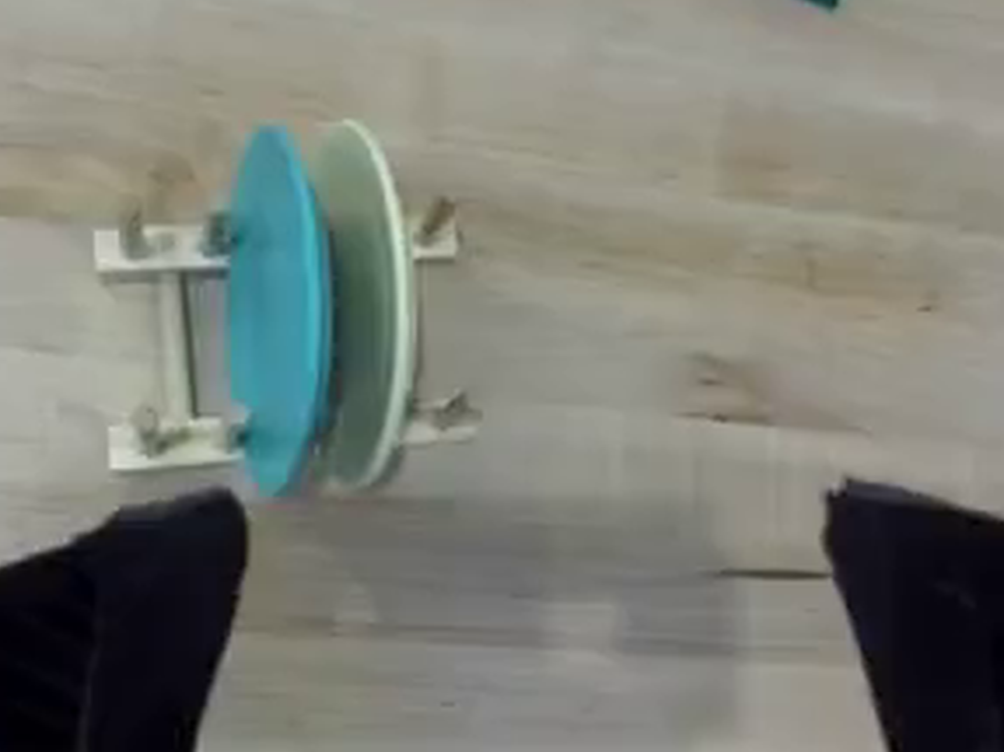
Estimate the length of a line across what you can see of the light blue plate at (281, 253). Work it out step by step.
Actual size ~ 10.5 cm
Opposite edges: (279, 131), (279, 491)
Size in the image = 491 - 131 = 360 px
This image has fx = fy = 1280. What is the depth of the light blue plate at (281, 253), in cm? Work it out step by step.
Depth = focal length * actual size / size in the image = 1280 * 10.5 / 360 = 37.3 cm
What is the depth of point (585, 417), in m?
0.486
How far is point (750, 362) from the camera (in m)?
0.506
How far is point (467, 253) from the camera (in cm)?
48.3
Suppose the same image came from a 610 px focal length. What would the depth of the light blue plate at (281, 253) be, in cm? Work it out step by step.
Depth = focal length * actual size / size in the image = 610 * 10.5 / 360 = 17.8 cm
